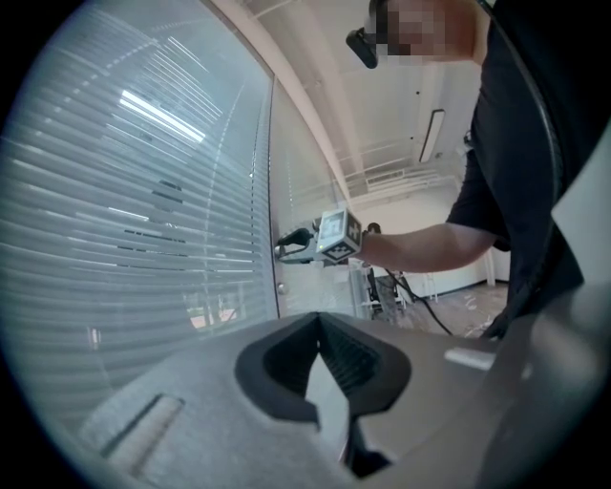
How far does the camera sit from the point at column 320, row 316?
Roughly 9.7cm
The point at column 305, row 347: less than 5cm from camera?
No
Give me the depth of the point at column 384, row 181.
Roughly 296.2cm
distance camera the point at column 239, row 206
Roughly 30.1cm
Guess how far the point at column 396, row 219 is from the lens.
Roughly 305.4cm
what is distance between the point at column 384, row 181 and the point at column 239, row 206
Roughly 348.9cm
